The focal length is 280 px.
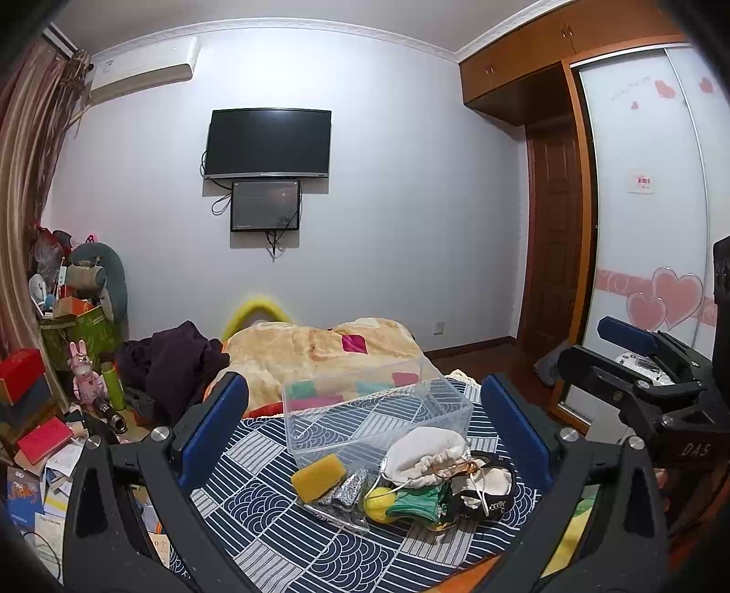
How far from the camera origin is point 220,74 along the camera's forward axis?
1.183 metres

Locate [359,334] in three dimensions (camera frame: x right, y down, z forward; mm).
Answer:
(-21, 139, 998)

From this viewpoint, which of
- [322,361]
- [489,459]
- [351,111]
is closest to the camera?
[489,459]

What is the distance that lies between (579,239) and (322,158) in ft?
6.191

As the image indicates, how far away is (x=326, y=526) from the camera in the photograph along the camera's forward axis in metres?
0.245

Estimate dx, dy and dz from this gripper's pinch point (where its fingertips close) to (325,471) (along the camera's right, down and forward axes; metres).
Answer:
(-0.045, 0.167, 0.143)

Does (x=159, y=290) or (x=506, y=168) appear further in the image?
(x=506, y=168)

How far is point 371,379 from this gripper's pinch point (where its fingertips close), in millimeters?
367

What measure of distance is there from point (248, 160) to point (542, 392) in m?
2.340

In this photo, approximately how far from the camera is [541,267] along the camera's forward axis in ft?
6.636

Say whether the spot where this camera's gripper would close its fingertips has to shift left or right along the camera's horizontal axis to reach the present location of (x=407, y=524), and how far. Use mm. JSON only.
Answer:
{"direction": "right", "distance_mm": 50}

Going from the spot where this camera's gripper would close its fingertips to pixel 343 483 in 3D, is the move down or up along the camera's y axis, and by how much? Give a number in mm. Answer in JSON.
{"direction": "down", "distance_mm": 184}

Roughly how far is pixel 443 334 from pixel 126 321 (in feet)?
7.480

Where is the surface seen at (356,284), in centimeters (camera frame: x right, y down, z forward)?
(-5.8, -6.6, 178.7)

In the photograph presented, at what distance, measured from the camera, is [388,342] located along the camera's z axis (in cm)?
100.4

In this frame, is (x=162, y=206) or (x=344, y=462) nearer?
(x=344, y=462)

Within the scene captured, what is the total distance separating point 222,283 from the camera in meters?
1.503

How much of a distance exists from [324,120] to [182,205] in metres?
0.977

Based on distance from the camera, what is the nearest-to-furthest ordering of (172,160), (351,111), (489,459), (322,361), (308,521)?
(308,521)
(489,459)
(322,361)
(172,160)
(351,111)

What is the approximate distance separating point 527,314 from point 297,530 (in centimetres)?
248.9

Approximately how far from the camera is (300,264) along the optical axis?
1.640 m

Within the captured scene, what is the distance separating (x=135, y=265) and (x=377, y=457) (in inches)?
68.43

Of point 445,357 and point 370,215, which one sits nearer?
point 370,215

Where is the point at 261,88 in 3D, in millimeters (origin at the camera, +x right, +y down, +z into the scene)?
(-647, -1286, 1308)

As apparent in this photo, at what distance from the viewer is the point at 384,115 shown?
160.2cm

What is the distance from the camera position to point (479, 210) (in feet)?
6.545

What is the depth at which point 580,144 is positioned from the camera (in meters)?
0.954
